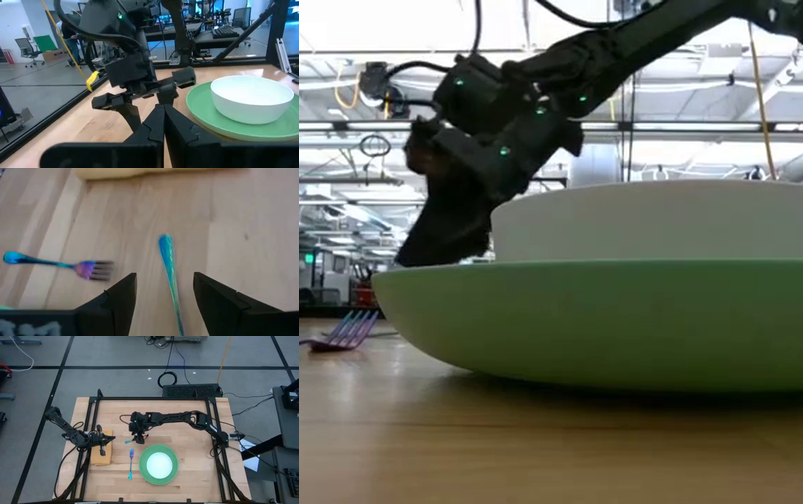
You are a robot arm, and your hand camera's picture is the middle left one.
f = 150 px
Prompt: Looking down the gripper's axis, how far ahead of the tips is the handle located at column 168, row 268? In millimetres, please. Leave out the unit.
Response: 53

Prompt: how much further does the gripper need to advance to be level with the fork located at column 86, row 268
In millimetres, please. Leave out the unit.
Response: 76

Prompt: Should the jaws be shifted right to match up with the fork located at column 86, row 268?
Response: Nope

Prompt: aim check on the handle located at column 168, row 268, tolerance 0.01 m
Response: Nope

